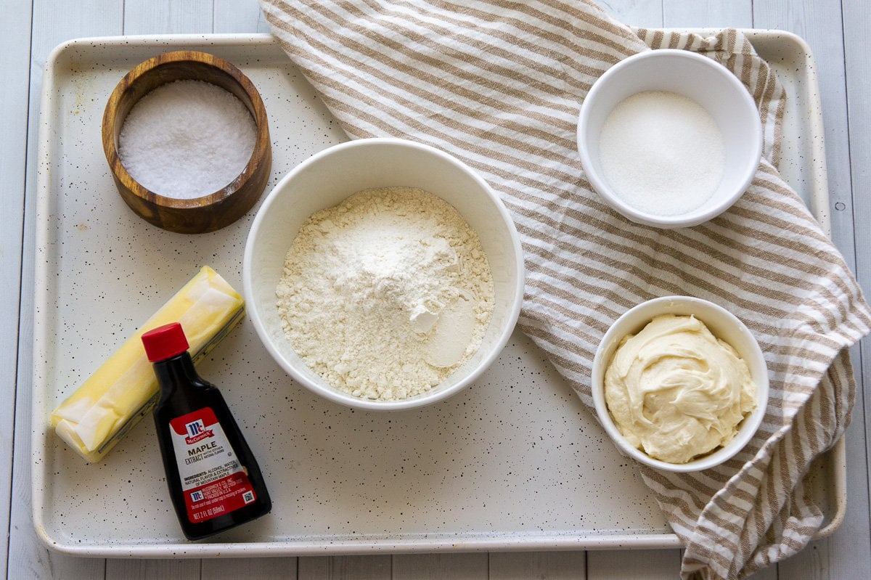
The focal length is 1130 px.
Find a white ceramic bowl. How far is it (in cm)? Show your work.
Position in the image: (349, 180)
Edges: (247, 240), (522, 253)
Span in pixels = √((522 - 247)² + (253 - 240)²) = 275 px
Physical span ≈ 14.2 cm
Depth = focal length · physical span / span in pixels = 1130 · 14.2 / 275 = 58.3 cm
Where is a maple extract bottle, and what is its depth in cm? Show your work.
Position in the image: (201, 444)
Edges: (160, 327), (231, 526)
Span in pixels = √((231 - 160)² + (526 - 327)²) = 211 px
Physical span ≈ 11.0 cm
Depth = focal length · physical span / span in pixels = 1130 · 11.0 / 211 = 58.9 cm
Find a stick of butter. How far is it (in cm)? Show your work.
Position in the image: (136, 374)
Edges: (67, 443), (227, 283)
Span in pixels = √((227 - 67)² + (443 - 283)²) = 226 px
Physical span ≈ 11.9 cm
Depth = focal length · physical span / span in pixels = 1130 · 11.9 / 226 = 59.5 cm
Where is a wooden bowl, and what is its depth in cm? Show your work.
Position in the image: (208, 204)
Edges: (165, 54), (210, 230)
Span in pixels = √((210 - 165)² + (230 - 54)²) = 182 px
Physical span ≈ 9.6 cm
Depth = focal length · physical span / span in pixels = 1130 · 9.6 / 182 = 59.6 cm
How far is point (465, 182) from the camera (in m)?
0.59
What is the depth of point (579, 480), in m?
0.62
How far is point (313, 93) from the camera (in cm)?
64.3
